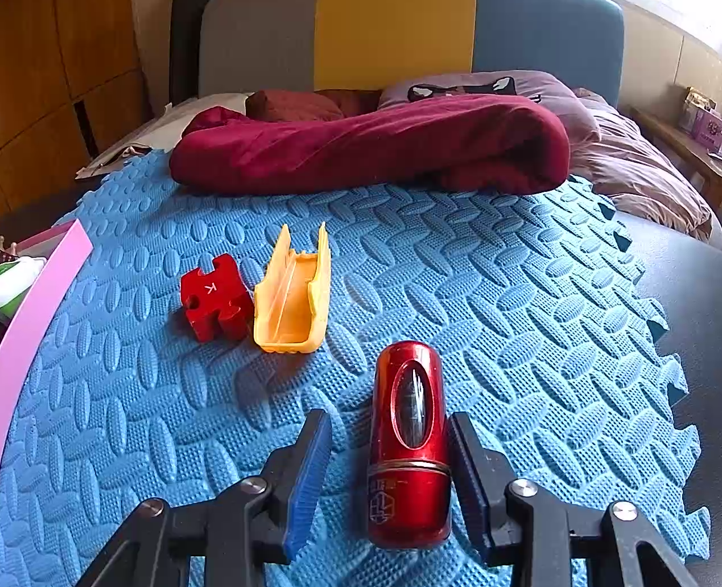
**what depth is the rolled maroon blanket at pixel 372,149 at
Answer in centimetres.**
22.5 centimeters.

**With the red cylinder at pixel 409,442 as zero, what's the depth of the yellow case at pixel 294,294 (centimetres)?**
5.9 centimeters.

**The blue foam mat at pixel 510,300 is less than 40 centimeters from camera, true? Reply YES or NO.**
YES.

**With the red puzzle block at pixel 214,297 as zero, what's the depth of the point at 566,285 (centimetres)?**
2.4 centimeters.

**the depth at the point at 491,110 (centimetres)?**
19.3 centimeters.

